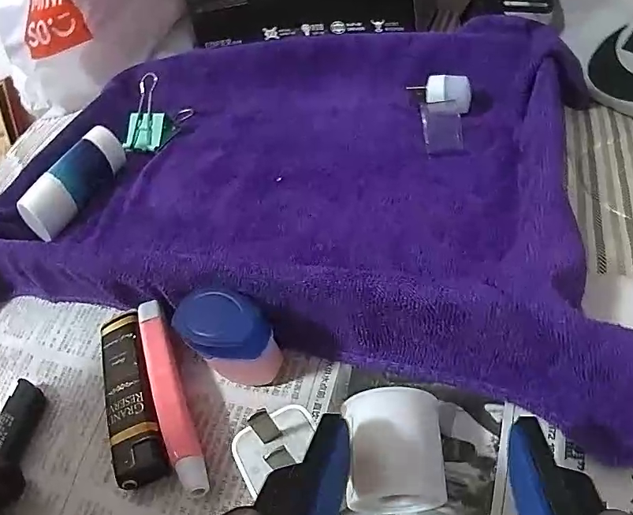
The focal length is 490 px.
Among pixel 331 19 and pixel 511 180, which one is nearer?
pixel 511 180

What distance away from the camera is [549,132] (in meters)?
0.186

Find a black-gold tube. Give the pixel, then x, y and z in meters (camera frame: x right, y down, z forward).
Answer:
(128, 401), at (-0.076, 0.053, 0.174)

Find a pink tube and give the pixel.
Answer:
[168,396]

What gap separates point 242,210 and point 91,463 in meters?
0.139

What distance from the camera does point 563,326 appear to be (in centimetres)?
11.7

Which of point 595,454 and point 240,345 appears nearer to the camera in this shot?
point 595,454

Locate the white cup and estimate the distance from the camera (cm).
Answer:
(391, 450), 12.0 cm

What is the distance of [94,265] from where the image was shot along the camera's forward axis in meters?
0.201

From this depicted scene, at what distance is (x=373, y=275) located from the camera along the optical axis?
14.8 centimetres

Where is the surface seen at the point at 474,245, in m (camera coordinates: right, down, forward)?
(0.064, -0.005, 0.190)

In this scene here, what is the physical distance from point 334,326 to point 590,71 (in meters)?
0.210

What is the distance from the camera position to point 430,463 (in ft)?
0.389

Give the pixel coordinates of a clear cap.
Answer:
[443, 132]

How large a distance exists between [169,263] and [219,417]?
0.196 feet

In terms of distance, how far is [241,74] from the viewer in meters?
0.338

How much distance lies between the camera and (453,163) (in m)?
0.231

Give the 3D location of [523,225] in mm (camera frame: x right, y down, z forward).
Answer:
(69, -12, 152)

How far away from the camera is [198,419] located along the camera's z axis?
6.80 inches

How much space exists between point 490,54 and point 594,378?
217 millimetres

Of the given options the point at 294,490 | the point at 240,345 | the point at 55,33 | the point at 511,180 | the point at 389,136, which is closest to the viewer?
the point at 294,490

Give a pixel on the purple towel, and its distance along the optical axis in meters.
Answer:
[325,211], 0.228 meters
